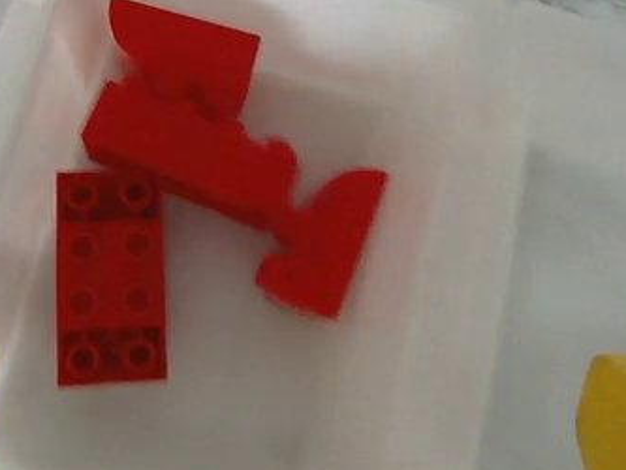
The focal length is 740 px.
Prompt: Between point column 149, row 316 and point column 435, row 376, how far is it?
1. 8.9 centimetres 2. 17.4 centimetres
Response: 1

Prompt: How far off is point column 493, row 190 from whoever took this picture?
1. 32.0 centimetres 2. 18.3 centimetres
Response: 2

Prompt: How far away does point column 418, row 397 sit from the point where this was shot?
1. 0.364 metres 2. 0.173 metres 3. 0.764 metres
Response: 2

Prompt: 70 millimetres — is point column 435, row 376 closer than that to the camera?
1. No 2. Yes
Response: 1

